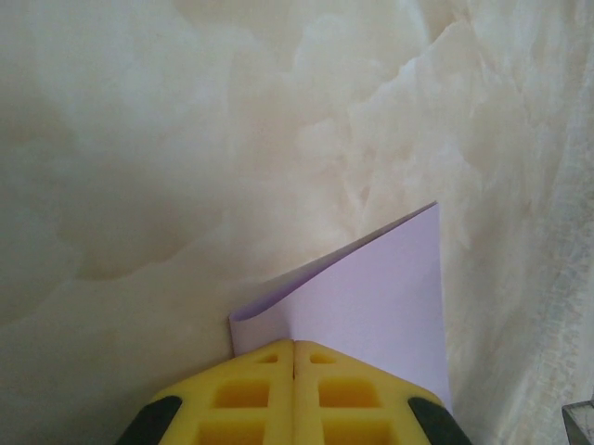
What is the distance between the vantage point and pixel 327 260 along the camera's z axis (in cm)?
10.2

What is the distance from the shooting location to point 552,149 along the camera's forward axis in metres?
0.236

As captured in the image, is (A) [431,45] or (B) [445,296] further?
(B) [445,296]

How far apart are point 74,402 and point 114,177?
0.130 feet

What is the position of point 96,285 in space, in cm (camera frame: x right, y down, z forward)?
(-3.4, 1.0, 6.2)

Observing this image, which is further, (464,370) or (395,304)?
(464,370)

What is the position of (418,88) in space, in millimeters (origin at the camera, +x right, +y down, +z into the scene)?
(42, -45, 120)

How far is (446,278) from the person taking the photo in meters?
0.154

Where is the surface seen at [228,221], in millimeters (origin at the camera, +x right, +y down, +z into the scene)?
(-13, -1, 79)

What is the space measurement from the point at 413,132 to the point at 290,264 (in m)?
0.065

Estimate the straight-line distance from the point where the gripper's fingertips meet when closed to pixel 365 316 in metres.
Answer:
0.033

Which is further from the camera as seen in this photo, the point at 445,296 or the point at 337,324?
the point at 445,296

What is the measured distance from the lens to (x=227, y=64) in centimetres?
7.4

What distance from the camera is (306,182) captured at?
9.2cm

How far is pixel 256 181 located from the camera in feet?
0.269

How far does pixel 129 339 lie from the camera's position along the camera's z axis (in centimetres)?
6.8

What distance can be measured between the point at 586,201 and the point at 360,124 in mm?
334

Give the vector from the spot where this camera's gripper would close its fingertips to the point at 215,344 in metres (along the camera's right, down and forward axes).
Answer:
(-0.017, -0.008, -0.013)

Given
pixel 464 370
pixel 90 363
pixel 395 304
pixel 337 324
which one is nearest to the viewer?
pixel 90 363

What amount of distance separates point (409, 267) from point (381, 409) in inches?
3.02

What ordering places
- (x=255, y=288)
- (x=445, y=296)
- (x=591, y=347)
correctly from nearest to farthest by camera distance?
(x=255, y=288), (x=445, y=296), (x=591, y=347)

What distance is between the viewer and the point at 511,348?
0.761 ft

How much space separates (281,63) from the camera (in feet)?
0.270

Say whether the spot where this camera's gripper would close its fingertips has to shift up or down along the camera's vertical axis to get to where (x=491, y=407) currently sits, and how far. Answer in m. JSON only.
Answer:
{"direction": "down", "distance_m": 0.076}

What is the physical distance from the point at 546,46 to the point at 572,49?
5.4cm

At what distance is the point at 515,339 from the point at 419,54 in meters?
0.203

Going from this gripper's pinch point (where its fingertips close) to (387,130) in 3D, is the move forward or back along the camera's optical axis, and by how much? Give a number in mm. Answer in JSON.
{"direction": "forward", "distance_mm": 18}
